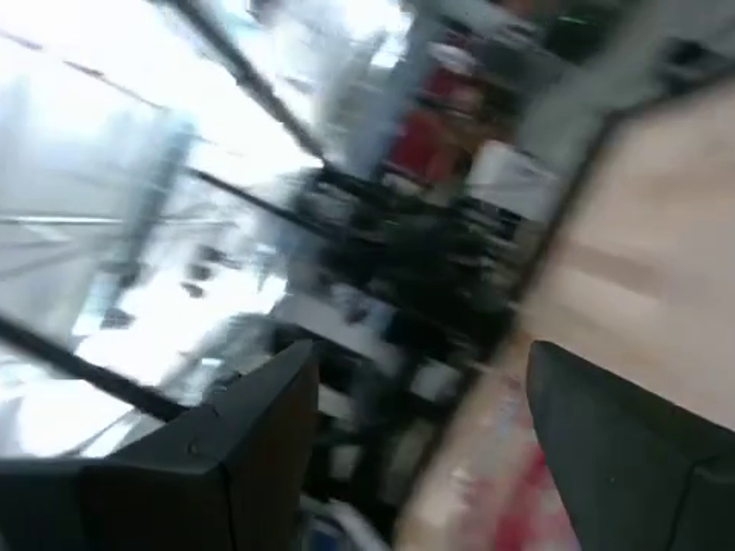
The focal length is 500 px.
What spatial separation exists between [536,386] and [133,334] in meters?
4.335

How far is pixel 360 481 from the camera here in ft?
2.406

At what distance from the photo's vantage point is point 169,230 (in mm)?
4145

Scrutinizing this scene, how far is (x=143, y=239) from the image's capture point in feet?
13.438

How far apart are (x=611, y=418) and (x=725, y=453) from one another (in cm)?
1.5

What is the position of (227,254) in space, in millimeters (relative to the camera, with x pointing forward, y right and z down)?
(4187, -1170, -173)

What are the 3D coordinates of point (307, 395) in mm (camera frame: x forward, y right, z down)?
(90, -11, 22)

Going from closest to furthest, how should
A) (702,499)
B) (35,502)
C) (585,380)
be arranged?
1. (35,502)
2. (702,499)
3. (585,380)

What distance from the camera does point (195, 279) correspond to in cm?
411.5

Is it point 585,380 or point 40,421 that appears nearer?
point 585,380

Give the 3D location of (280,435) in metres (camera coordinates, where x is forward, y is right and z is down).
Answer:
(0.076, -0.013, 0.025)

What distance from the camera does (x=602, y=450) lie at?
75 millimetres

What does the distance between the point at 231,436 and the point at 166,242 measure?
4.392 m

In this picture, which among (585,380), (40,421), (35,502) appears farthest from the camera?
(40,421)

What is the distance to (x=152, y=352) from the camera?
3956mm

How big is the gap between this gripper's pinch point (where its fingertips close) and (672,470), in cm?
5.5

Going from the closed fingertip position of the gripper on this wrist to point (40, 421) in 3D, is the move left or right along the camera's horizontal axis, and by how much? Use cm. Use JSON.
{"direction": "left", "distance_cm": 225.0}

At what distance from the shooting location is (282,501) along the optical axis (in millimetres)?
79

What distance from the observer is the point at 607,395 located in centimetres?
7.7

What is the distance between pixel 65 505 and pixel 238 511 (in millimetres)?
29

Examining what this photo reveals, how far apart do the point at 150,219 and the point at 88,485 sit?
4.479 meters

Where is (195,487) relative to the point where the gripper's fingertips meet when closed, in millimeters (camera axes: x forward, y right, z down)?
(-58, -30, 3)

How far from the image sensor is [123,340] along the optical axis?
3.958 meters

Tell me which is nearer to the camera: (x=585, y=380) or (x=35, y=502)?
(x=35, y=502)
